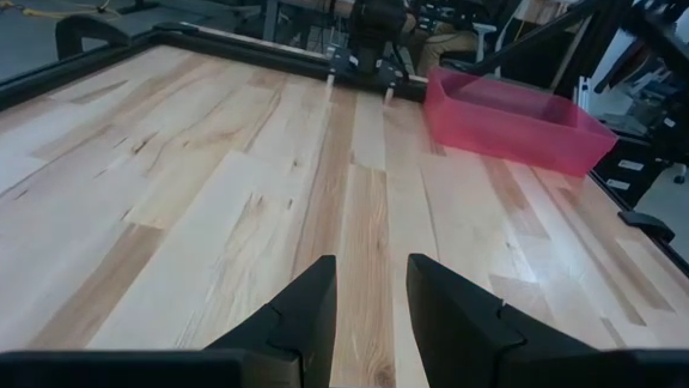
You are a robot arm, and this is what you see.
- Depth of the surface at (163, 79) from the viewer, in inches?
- Roughly 22.6 inches.
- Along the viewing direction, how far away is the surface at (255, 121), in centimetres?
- Roughly 51.9 centimetres.
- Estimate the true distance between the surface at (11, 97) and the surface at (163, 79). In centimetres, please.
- Roughly 19.5 centimetres.
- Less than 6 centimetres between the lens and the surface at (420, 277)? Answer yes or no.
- No.
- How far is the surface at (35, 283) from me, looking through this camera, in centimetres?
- Roughly 23.9 centimetres.
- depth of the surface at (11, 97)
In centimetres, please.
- Roughly 41.6 centimetres.
